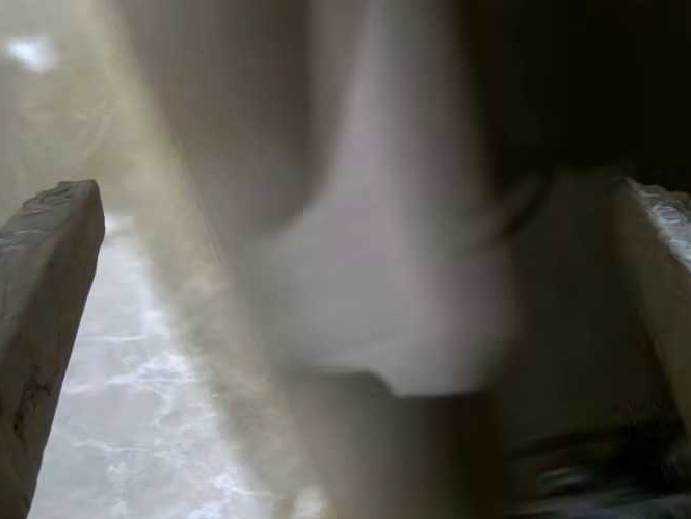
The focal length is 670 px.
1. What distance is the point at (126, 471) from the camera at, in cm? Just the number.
61.5
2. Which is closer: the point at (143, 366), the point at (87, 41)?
point at (87, 41)
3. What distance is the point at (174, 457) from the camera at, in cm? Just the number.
63.0
